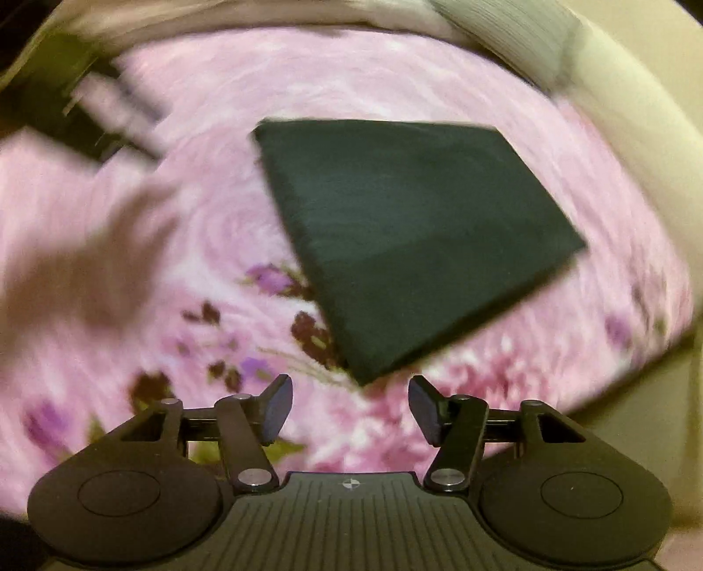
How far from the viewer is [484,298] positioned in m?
0.246

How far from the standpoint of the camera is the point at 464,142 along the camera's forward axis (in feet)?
1.088

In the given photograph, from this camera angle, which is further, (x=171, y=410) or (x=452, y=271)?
(x=452, y=271)

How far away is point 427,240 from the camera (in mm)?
255

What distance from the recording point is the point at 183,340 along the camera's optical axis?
0.628 ft

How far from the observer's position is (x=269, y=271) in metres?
0.223

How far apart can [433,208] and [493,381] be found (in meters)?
0.153

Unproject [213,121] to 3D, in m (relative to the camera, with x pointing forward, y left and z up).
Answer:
(0.289, 0.136, 0.197)

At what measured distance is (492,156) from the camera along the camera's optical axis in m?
0.334

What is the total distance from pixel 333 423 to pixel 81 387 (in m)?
0.169

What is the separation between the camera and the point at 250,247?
228 millimetres

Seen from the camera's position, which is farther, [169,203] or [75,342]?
[169,203]

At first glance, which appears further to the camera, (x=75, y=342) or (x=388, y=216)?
(x=388, y=216)

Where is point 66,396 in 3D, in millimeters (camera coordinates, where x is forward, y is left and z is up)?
(155, 183, -59)

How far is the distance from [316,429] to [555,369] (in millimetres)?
206

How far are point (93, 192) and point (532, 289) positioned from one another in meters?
0.410

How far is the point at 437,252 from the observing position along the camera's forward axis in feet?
0.828

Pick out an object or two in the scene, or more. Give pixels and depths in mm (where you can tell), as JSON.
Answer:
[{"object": "grey pillow", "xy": [505, 35]}, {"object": "blanket", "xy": [131, 263], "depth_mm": 204}]
